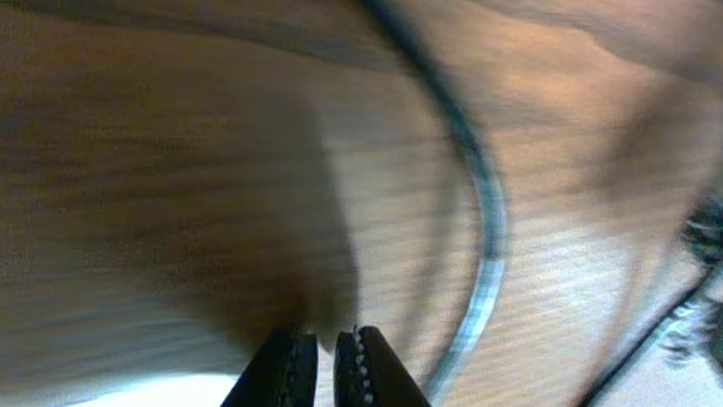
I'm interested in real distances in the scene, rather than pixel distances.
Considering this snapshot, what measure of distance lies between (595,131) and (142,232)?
102 millimetres

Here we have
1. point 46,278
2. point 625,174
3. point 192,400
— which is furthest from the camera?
point 625,174

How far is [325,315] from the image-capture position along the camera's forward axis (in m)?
0.10

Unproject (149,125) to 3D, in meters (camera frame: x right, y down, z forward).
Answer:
(-0.031, -0.011, 0.068)

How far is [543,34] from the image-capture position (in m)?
0.10

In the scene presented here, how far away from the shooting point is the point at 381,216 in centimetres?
9.6

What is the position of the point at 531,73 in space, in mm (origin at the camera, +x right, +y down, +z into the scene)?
(34, -27, 100)

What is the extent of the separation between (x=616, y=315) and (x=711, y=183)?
0.160ft

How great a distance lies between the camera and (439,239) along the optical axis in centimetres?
10.6

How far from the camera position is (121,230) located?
73 millimetres

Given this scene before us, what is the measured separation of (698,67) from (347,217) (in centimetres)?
10.1

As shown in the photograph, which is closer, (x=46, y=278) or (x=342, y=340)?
(x=46, y=278)

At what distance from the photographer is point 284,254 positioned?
8.9cm

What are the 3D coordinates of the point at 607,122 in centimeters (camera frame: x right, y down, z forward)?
(5.8, -1.9, 11.8)

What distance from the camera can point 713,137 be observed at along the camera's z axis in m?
0.14

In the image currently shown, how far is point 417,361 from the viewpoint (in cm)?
11.9

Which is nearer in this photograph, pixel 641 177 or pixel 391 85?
pixel 391 85

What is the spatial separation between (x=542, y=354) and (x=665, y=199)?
56 millimetres

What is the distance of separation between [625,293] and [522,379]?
42mm

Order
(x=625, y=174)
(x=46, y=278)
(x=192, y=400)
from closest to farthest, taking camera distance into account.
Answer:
(x=46, y=278), (x=192, y=400), (x=625, y=174)

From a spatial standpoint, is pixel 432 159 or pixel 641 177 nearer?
pixel 432 159

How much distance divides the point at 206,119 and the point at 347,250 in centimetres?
3.8

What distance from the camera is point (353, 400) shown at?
0.271 ft
